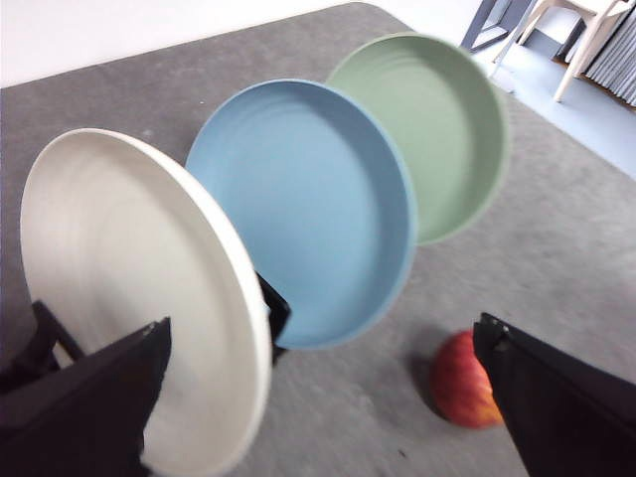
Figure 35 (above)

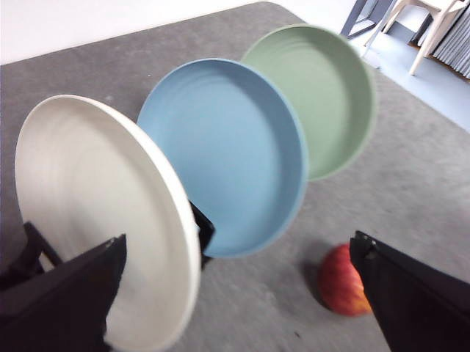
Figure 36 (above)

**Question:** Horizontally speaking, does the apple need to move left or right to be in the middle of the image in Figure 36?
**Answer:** Left

